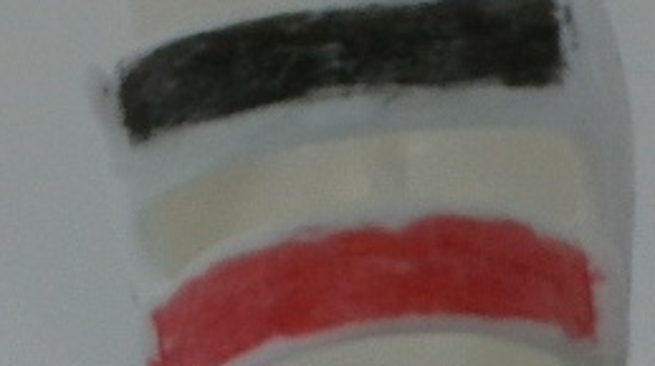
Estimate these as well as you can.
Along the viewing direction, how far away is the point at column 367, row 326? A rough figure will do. 10 centimeters
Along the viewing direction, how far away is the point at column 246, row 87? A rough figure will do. 11 centimeters
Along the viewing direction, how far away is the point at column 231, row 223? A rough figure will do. 11 centimeters
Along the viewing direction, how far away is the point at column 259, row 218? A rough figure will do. 10 centimeters
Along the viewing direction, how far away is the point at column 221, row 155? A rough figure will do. 10 centimeters
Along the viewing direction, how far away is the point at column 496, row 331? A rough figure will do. 10 centimeters
